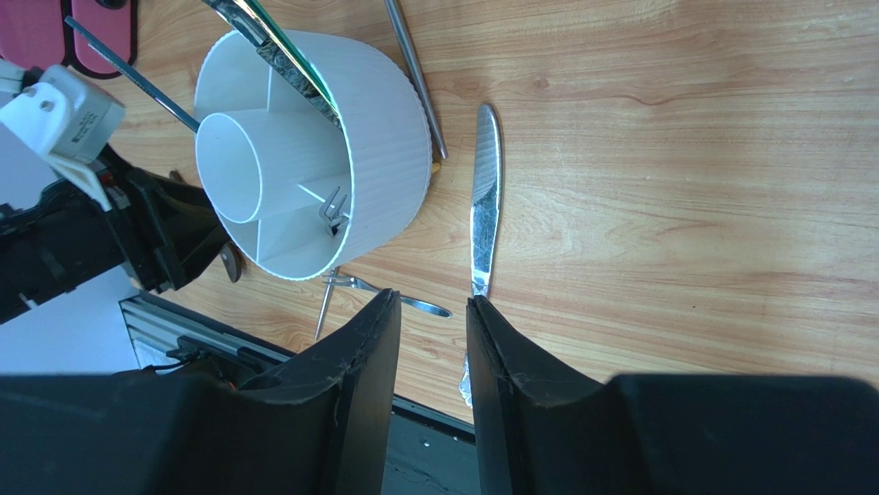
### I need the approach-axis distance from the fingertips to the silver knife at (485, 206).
Roughly 5.0 inches.

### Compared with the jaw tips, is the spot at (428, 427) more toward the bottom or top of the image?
Bottom.

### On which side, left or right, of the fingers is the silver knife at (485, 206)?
Right.

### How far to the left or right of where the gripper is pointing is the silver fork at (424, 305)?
Left by 0.3 inches.

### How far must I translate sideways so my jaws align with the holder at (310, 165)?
Left by 2.8 inches.

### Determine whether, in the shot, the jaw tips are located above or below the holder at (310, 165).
Below.

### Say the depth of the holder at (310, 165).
Roughly 10.1 inches.

